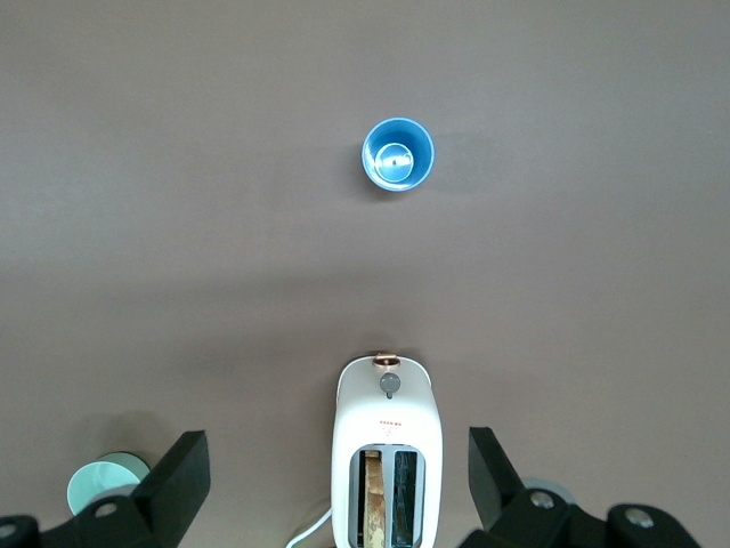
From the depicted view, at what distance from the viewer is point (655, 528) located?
0.301ft

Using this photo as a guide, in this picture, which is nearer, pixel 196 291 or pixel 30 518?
pixel 30 518

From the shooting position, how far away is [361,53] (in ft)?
1.918

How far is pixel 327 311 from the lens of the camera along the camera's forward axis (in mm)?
638

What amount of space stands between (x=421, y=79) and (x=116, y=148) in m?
0.433

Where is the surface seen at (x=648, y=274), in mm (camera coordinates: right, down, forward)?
(397, -2, 619)

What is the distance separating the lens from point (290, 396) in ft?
2.163

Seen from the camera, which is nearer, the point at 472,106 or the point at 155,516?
the point at 155,516

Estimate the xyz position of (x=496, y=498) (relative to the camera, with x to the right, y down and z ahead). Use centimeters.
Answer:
(3.4, 5.9, 11.6)

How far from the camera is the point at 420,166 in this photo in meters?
0.535

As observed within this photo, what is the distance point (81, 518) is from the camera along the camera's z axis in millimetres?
100

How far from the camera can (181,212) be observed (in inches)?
24.60

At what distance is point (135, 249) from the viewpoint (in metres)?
0.638

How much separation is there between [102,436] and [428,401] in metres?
0.514

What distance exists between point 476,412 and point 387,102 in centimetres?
46.2

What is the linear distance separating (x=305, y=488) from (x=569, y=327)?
46.5 centimetres

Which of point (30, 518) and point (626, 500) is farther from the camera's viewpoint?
point (626, 500)

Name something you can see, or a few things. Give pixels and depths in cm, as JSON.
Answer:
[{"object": "toaster", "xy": [386, 451], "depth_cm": 49.1}]
